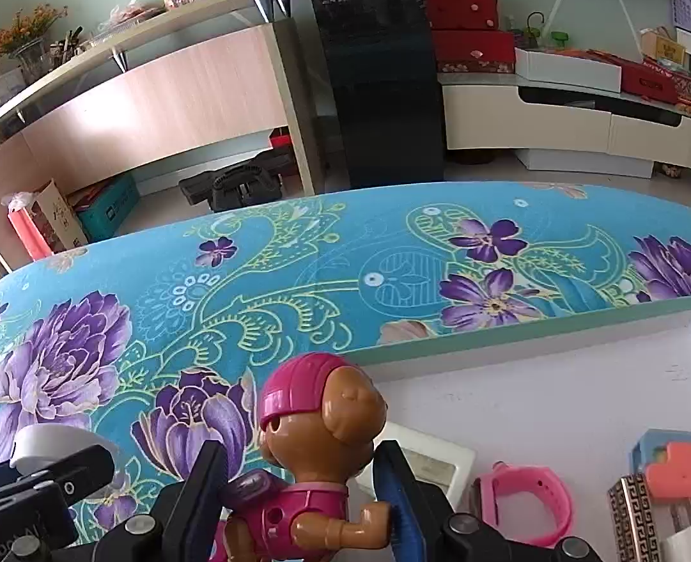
Q: Let me know the depth of the pink helmet. I need it in inches. Round it.
A: 4 in
Q: How far is pixel (91, 352) from where the picture was taken, in inches? Round it.
A: 12 in
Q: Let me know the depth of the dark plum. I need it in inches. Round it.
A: not found
Q: Find the depth of the black cabinet. I need it in inches. Round it.
A: 43 in
Q: Is it the case that pixel (459, 40) is closer to the camera than pixel (603, 384)? (Y/N)
A: N
Q: Where in the image can you see the pink watch?
A: (533, 501)
